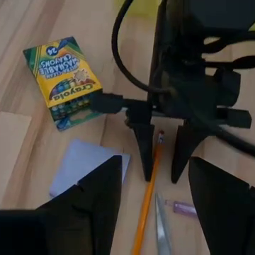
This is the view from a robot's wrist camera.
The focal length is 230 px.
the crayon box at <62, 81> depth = 29.7 cm.
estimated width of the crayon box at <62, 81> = 7.1 cm.
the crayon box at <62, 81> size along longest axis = 12.1 cm.
